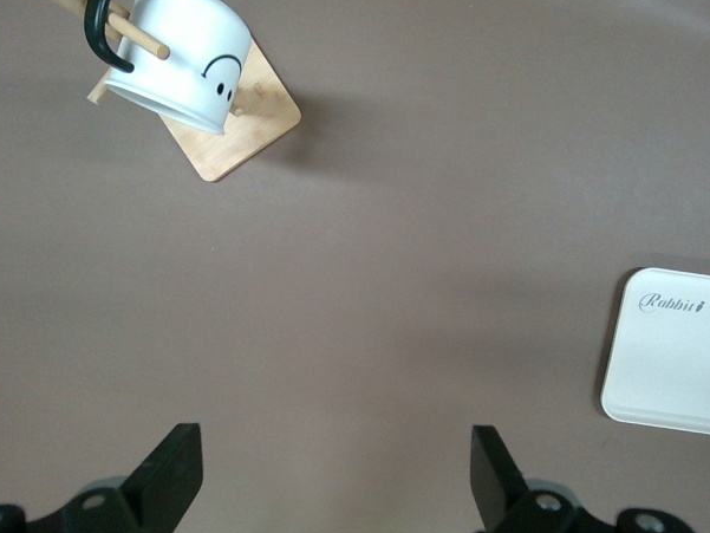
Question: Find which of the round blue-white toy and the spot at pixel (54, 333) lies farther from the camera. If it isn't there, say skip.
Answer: skip

Question: Depth of the spot at pixel (137, 421) from the viewer? No need to be exact.
Answer: 678 mm

Question: Give a pixel on the cup, and its distance along the optical axis in mm. If it isn't there, say skip.
Answer: (178, 59), 336 mm

